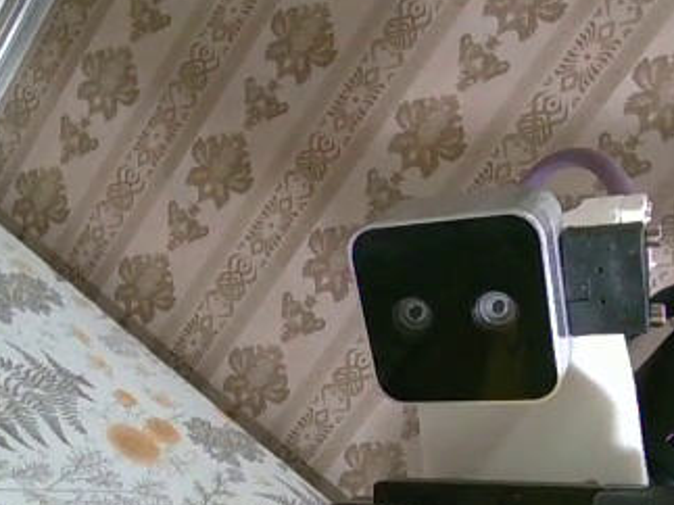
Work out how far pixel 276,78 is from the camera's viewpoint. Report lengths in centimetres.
74.3 cm
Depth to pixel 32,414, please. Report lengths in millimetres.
534 mm
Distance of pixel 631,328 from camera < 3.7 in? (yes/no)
no
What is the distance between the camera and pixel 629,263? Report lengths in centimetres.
15.9 cm
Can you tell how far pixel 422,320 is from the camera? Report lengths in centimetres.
17.4 cm
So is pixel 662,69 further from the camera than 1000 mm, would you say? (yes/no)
no
